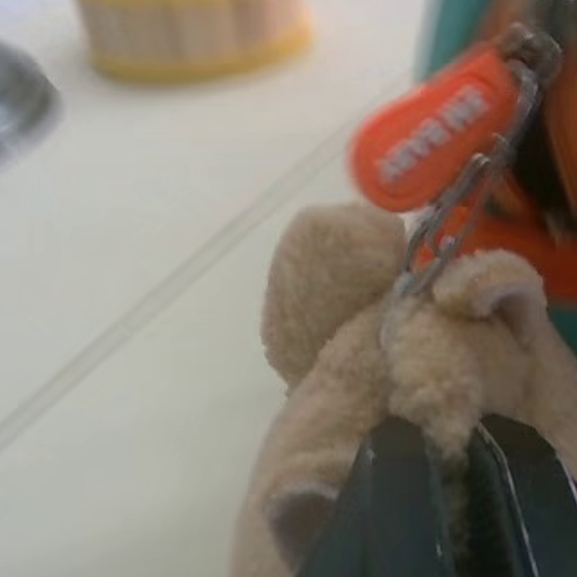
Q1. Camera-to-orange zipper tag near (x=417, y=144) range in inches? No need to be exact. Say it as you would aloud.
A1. four inches

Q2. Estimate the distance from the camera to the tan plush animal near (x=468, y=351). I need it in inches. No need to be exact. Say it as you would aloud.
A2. four inches

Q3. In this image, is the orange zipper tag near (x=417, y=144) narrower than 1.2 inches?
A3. yes

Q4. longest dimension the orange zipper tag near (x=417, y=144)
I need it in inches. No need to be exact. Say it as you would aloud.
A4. one inch

